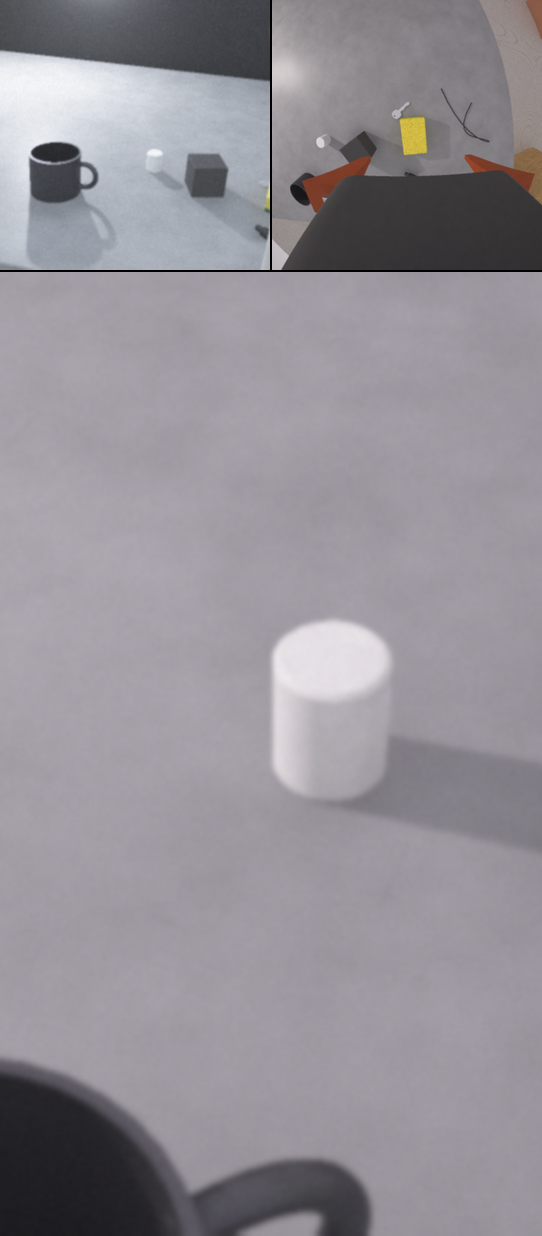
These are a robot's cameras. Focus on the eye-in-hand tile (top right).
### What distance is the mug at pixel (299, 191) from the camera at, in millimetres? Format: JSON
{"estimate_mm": 405}

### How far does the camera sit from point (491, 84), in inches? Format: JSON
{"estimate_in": 13.5}

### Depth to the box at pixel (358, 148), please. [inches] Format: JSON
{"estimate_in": 13.1}

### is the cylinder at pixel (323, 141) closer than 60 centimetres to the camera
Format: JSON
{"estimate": true}

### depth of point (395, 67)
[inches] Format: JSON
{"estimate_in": 13.4}

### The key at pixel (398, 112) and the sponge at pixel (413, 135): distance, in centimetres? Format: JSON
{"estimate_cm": 7.2}

